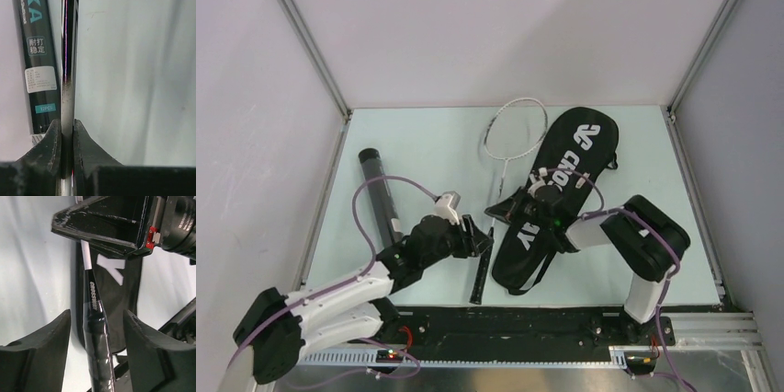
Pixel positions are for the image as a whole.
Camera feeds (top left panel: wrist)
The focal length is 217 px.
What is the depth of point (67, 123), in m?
0.113
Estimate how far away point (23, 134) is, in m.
0.740
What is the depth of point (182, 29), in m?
0.149
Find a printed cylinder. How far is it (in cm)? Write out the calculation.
Position in the image: (32, 49)
Edge pixels: (23, 49), (53, 45)
Span in pixels = sqrt((53 - 23)**2 + (49 - 45)**2) = 30 px
Actual span ~ 5.7 cm
Distance from the camera = focal length * actual span / span in pixels = 217 * 5.7 / 30 = 41.2 cm
